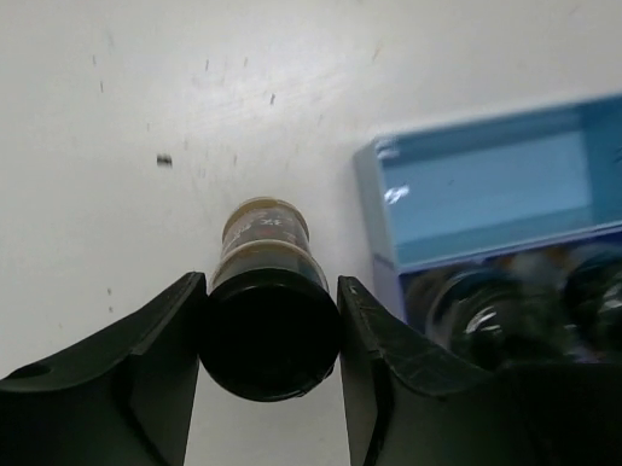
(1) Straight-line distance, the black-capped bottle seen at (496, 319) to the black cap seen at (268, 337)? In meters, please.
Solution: 0.137 m
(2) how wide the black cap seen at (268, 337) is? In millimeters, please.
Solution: 38 mm
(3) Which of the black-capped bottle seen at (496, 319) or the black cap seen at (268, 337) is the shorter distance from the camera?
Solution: the black cap
